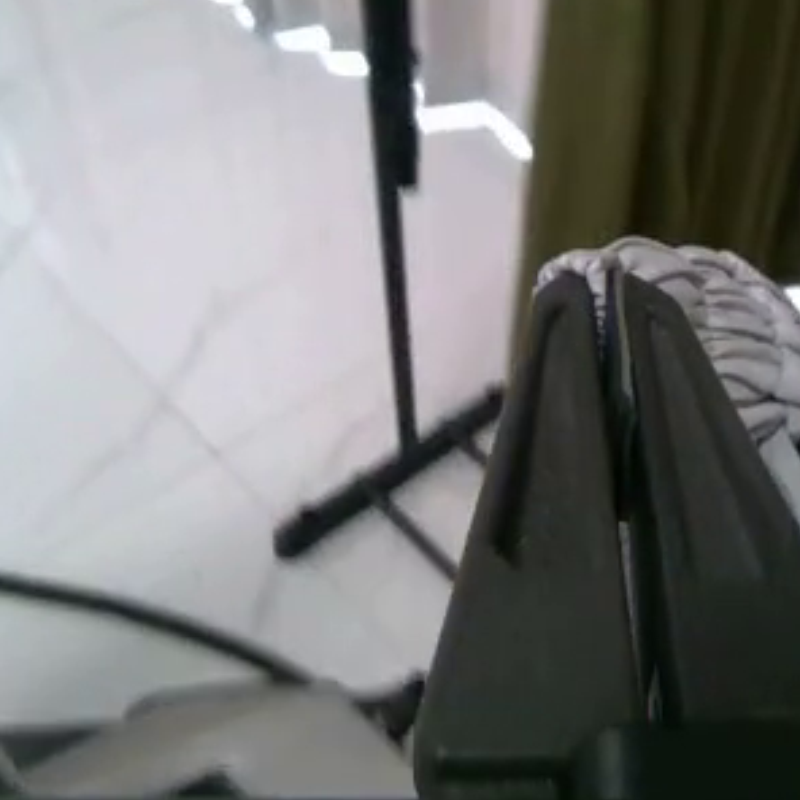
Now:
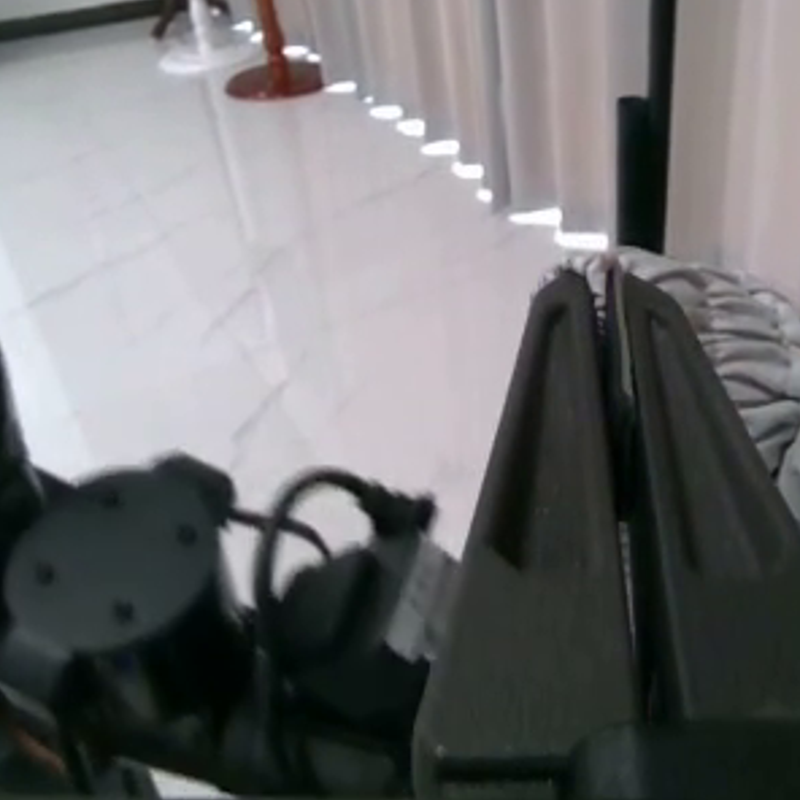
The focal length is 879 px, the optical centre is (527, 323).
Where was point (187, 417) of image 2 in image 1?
out of view
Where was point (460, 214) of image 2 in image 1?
[217, 38]
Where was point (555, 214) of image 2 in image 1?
[321, 34]
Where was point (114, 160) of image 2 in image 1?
out of view
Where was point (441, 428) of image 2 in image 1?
[212, 259]
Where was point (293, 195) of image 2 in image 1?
[18, 17]
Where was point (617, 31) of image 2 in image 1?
out of view
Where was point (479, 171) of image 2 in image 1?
out of view
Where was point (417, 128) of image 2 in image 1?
out of view
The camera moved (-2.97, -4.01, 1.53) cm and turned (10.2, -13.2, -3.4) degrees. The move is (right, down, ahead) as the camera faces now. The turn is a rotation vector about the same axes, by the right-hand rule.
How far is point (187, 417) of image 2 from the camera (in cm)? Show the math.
Same point in image 1: out of view, so can't triangulate
Estimated depth ≈ 159.5 cm
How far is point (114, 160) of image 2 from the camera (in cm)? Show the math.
Same point in image 1: out of view, so can't triangulate
Estimated depth ≈ 262.5 cm
